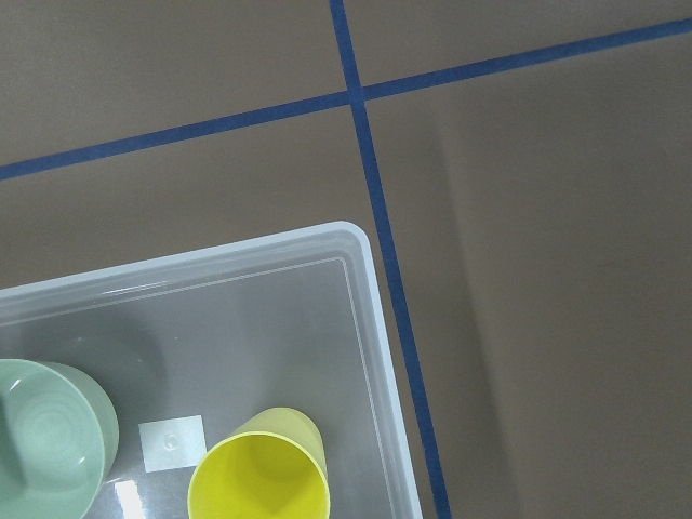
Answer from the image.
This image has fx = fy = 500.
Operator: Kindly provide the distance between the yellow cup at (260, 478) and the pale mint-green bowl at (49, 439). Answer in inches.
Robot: 6.0 inches
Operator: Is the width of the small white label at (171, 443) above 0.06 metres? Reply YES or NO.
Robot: NO
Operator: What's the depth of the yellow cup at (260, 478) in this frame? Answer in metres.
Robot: 0.338 metres
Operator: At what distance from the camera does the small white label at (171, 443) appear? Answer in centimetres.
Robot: 35.1 centimetres
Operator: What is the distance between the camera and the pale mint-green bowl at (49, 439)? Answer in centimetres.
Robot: 35.2 centimetres
